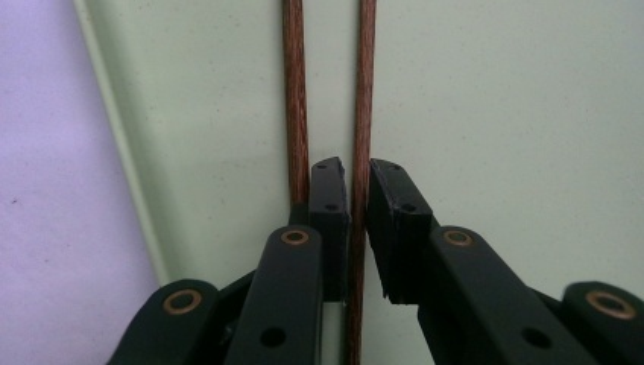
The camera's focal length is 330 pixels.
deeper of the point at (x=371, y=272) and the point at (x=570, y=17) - The point at (x=570, y=17)
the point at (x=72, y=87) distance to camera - 9.7 centimetres
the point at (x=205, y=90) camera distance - 10.4 centimetres
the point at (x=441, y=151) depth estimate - 12.6 centimetres
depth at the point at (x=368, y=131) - 11.6 centimetres
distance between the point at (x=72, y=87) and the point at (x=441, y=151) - 12.4 centimetres
